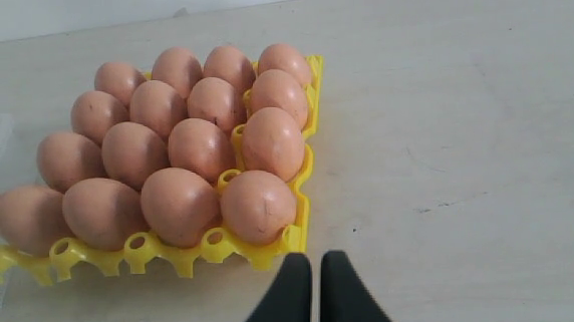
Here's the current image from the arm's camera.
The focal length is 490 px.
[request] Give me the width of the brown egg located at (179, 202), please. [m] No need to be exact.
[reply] 0.04
